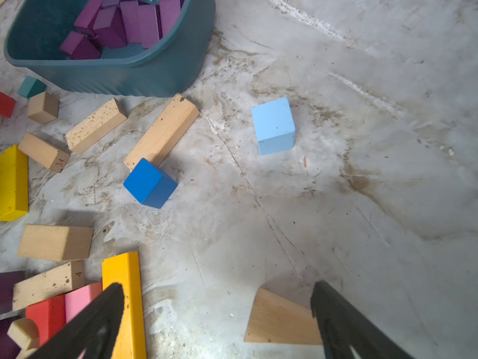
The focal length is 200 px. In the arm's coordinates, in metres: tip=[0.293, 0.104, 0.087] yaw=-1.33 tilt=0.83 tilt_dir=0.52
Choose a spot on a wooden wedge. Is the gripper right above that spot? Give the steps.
Wooden wedge: pixel (277, 323)
Going straight down, the gripper lands at: (246, 276)
Offset right in the picture ≈ 0.024 m
Offset up in the picture ≈ -0.021 m
Picture right, in the arm's axes = (cos(yaw), sin(yaw)) = (cos(-1.33), sin(-1.33)) = (0.238, -0.971)
Picture up, in the arm's axes = (-sin(yaw), cos(yaw)) = (0.971, 0.238)
Move = offset right * picture right + offset up * picture up = 0.024 * (0.238, -0.971) + (-0.021) * (0.971, 0.238) = (-0.015, -0.028) m
New position = tip + move = (0.293, 0.104) + (-0.015, -0.028) = (0.278, 0.076) m
Length of the move = sqrt((-0.015)^2 + (-0.028)^2) = 0.032 m
Lined up (within 0.02 m)? 0.032 >= 0.02, so no
